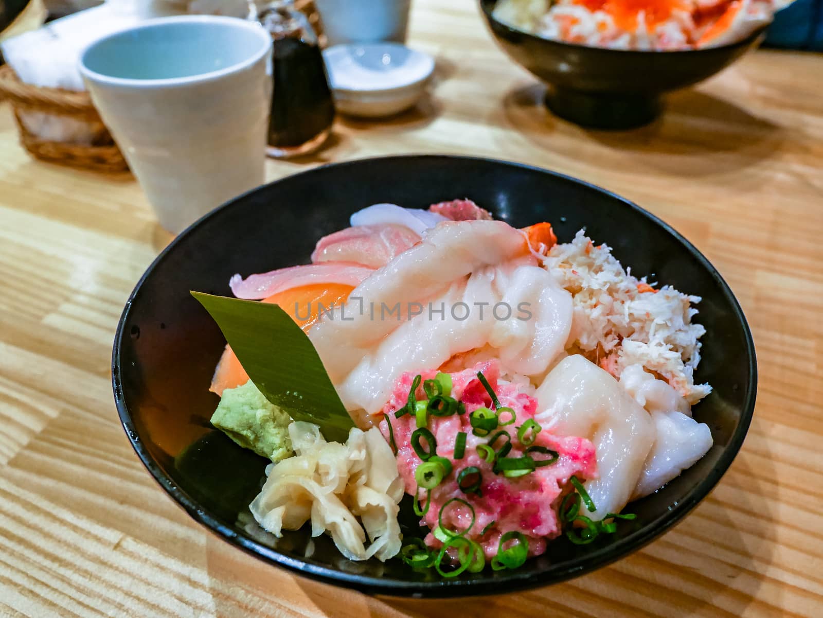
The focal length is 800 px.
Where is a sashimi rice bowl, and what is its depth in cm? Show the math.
Position in the image: (456, 389)
Opposite edges: (205, 385), (707, 393)
Size in pixels = √((707 - 205)² + (393 - 385)²) = 502 px
Physical size ≈ 16.0 cm
Depth = focal length · physical size / size in pixels = 800 · 16.0 / 502 = 25.5 cm
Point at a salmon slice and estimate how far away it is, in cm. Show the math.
Position in the image: (298, 313)
Opposite edges: (209, 387), (334, 283)
Size in pixels = √((334 - 209)² + (387 - 283)²) = 163 px
Physical size ≈ 5.9 cm
Depth = focal length · physical size / size in pixels = 800 · 5.9 / 163 = 29.0 cm
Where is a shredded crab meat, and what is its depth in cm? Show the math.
Position in the image: (629, 317)
Opposite edges: (551, 249), (710, 389)
Size in pixels = √((710 - 551)² + (389 - 249)²) = 212 px
Physical size ≈ 7.4 cm
Depth = focal length · physical size / size in pixels = 800 · 7.4 / 212 = 27.9 cm
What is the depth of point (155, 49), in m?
0.39
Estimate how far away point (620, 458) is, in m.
0.24
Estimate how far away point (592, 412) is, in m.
0.24
